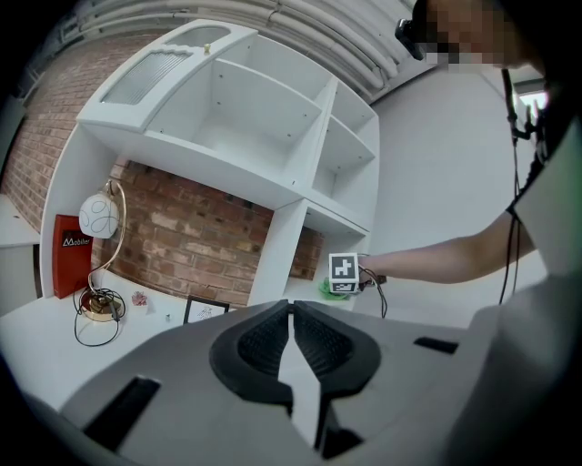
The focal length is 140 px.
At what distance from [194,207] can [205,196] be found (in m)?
0.064

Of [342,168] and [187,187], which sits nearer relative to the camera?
[187,187]

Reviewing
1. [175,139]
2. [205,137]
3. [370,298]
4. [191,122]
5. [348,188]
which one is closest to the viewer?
[175,139]

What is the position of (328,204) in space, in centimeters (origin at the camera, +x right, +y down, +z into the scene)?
(10.3, -7.8, 36.3)

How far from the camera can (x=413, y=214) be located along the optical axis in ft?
1.919

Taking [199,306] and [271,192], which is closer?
[271,192]

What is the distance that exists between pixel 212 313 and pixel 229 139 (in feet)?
2.217

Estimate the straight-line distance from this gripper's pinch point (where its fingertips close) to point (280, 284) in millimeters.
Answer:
216

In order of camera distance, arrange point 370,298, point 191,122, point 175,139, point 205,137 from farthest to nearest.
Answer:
point 370,298 > point 205,137 > point 191,122 > point 175,139

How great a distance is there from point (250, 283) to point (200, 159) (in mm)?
503

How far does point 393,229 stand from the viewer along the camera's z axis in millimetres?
668

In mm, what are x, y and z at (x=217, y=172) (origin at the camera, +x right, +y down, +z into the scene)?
(-187, -155, 311)

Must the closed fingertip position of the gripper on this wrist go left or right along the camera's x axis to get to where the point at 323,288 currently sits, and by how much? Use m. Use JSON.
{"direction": "right", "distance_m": 0.103}

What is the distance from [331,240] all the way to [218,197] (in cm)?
51.2

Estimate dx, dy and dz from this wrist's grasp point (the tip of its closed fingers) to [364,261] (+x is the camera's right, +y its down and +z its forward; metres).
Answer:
(0.159, 0.012, 0.179)

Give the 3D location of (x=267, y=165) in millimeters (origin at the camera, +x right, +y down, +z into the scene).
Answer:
(-97, -285, 539)

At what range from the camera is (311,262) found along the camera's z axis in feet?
2.321

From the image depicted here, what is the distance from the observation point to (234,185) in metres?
0.379

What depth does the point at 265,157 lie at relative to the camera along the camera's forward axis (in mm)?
534

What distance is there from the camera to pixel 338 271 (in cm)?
28.4

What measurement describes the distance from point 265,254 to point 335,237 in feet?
0.993

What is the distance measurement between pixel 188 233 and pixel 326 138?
2.169 feet

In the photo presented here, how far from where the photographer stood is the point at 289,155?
537 millimetres

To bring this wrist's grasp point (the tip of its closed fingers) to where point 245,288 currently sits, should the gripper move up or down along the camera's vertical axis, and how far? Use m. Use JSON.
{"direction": "down", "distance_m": 0.193}

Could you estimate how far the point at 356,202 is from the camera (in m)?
0.532

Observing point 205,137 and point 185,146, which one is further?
point 205,137

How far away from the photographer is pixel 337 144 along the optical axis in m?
0.486
